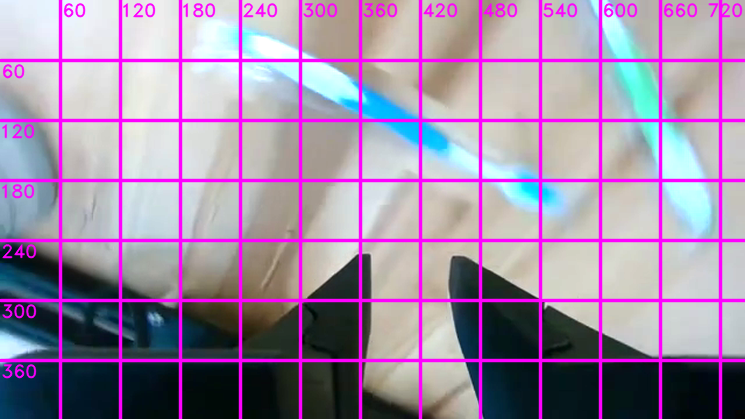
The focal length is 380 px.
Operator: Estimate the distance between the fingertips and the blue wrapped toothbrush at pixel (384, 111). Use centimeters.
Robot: The fingertips are 10.4 centimeters from the blue wrapped toothbrush at pixel (384, 111).
